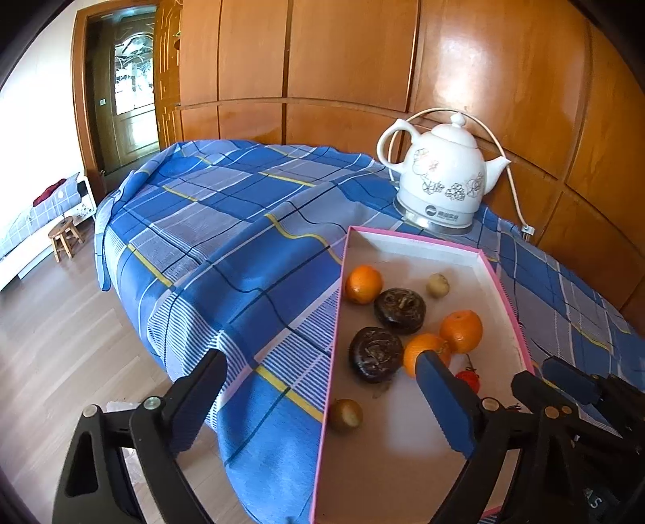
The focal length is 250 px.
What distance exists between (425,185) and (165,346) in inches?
15.89

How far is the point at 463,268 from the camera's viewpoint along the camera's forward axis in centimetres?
29.0

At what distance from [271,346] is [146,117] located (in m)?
4.242

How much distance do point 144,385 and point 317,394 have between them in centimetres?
77.3

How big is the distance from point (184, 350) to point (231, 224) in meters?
0.210

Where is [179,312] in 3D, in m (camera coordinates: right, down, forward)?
(-0.137, 0.030, 0.211)

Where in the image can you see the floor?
(61,323)

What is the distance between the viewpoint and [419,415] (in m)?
0.159

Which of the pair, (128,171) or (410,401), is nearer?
(410,401)

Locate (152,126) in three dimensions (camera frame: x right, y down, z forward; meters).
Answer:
(-2.573, -2.380, 2.590)

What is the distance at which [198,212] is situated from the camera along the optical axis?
367mm

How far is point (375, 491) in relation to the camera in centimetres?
11.7

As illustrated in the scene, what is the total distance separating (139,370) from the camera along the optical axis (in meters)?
0.647

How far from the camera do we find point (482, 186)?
0.312m

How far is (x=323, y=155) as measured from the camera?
605 mm

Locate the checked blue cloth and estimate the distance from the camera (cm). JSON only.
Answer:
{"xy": [226, 226], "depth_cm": 33.7}

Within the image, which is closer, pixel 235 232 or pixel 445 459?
pixel 445 459

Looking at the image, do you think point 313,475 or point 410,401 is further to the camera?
point 410,401

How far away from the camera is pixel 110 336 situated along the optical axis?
2.334 feet
